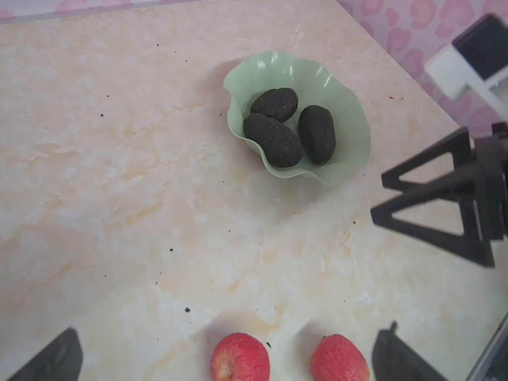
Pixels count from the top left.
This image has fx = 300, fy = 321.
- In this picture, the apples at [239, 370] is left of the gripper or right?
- right
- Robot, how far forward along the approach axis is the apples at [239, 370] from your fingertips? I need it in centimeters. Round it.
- 10 cm
